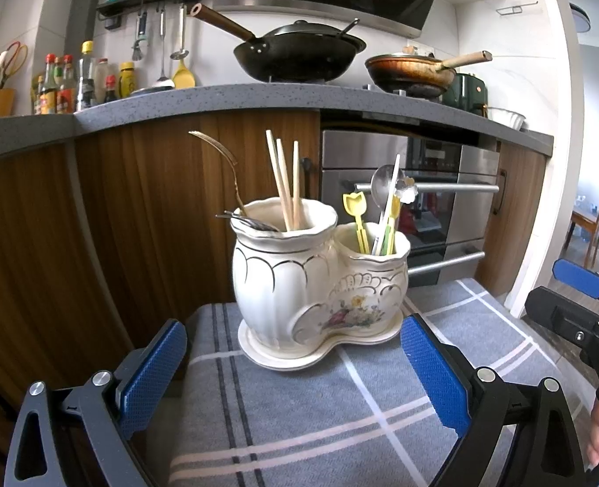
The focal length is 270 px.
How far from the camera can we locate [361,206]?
0.283 metres

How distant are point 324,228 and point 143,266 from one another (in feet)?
1.432

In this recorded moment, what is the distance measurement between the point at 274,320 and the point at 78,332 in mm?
376

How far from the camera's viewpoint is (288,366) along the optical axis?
232mm

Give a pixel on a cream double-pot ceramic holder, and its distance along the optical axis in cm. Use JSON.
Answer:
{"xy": [317, 280], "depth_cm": 20.2}

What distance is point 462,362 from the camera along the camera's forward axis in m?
0.072

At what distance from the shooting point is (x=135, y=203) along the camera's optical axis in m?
0.423

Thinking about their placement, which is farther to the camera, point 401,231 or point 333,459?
point 401,231

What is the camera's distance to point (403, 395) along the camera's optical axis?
218 millimetres

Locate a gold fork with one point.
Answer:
(229, 157)

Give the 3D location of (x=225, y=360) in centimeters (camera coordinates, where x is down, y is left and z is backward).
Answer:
(12.3, 7.7, -25.9)

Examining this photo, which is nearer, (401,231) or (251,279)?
(251,279)

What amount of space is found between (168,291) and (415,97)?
3.005 ft

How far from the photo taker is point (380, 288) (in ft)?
0.757

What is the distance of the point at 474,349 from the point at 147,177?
1.828ft

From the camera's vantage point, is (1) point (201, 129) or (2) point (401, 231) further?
(2) point (401, 231)

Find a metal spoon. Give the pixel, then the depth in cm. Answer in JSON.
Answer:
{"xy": [385, 183], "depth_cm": 28.2}

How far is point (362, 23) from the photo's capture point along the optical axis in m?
0.832

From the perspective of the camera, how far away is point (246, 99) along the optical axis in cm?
38.5

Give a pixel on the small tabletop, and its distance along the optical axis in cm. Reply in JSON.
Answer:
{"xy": [339, 429], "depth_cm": 19.0}

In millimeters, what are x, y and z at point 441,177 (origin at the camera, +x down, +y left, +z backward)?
(-164, -355, -596)
